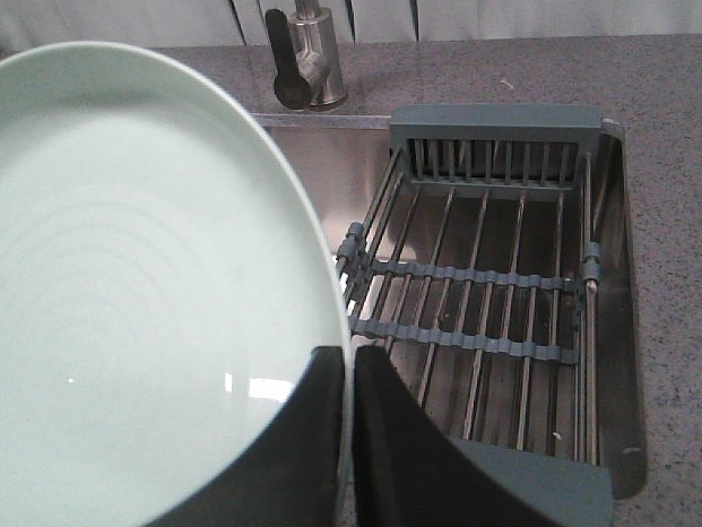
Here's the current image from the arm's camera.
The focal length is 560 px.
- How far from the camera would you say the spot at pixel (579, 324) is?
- 361 mm
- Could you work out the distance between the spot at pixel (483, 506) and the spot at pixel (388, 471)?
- 13 mm
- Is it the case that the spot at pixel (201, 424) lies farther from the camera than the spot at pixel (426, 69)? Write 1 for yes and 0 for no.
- 0
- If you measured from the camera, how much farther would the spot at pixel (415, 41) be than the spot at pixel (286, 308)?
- 518 mm
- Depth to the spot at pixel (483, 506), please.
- 65 mm
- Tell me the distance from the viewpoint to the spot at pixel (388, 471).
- 73 mm
